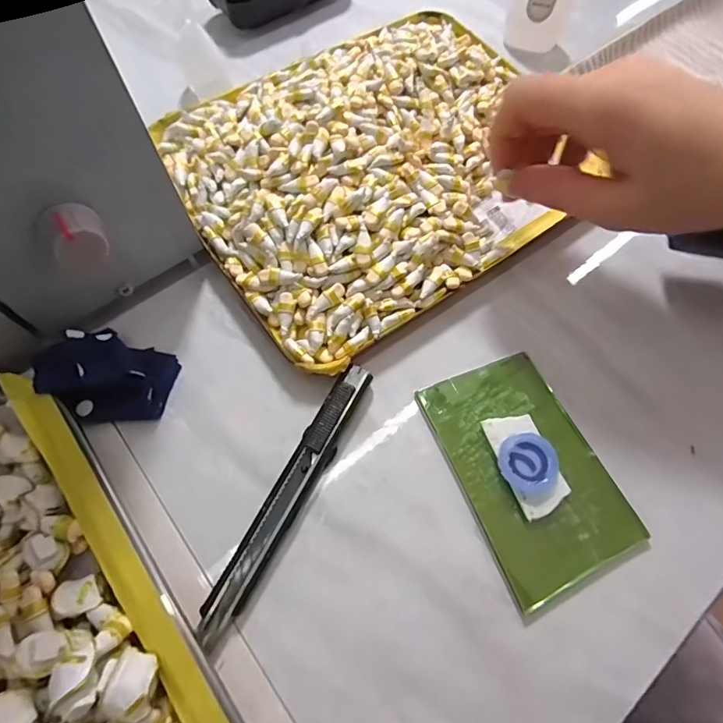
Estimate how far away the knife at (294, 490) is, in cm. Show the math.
Opposite edges: (363, 368), (199, 647)
Actual size parallel to the image plane ≈ 14.8 cm
Apparent size = √((363 − 199)² + (647 − 368)²) = 324 px
Focal length ≈ 450 px
Distance = focal length × actual size / apparent size = 450 × 14.8 / 324 = 20.6 cm
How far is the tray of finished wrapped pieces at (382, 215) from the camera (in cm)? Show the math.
Opposite edges: (195, 231), (515, 70)
Actual size parallel to the image plane ≈ 21.8 cm
Apparent size = √((515 − 195)² + (231 − 70)²) = 358 px
Distance = focal length × actual size / apparent size = 450 × 21.8 / 358 = 27.4 cm
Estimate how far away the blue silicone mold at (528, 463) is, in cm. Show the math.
Opposite edges: (528, 432), (528, 501)
Actual size parallel to the image plane ≈ 3.2 cm
Apparent size = 501 − 432 = 69 px
Distance = focal length × actual size / apparent size = 450 × 3.2 / 69 = 20.9 cm
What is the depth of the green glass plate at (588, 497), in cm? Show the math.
Opposite edges: (481, 365), (587, 579)
Actual size parallel to the image plane ≈ 11.4 cm
Apparent size = √((587 − 481)² + (579 − 365)²) = 239 px
Distance = focal length × actual size / apparent size = 450 × 11.4 / 239 = 21.5 cm
